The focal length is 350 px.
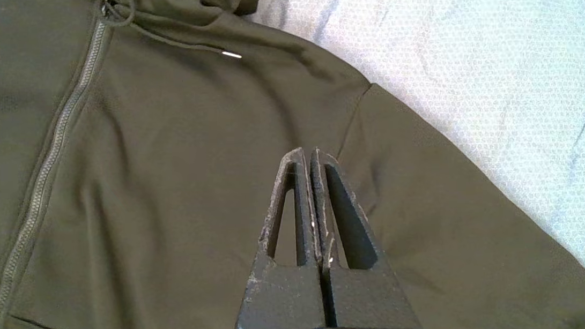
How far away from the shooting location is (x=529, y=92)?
41.5cm

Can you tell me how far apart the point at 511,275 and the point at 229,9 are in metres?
0.393

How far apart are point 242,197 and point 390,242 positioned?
0.501 ft

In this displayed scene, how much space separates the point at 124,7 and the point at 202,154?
0.175m

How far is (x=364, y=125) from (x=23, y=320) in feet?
1.240

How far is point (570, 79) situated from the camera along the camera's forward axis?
0.423 meters

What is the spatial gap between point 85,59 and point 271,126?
202mm

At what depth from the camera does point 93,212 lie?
322mm

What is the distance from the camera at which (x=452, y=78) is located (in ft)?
1.333

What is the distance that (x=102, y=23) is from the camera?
34.4 centimetres

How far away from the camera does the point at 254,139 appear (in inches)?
13.38

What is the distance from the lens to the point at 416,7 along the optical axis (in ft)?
1.349

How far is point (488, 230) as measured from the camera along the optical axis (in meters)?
0.362

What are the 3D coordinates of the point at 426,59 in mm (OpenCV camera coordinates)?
(154, -121, 405)

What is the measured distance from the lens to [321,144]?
1.144 ft

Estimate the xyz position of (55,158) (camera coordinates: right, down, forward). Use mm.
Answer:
(-220, -5, 309)

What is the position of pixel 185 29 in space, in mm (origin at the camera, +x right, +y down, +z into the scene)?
(-107, -134, 339)

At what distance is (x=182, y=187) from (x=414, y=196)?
9.16 inches
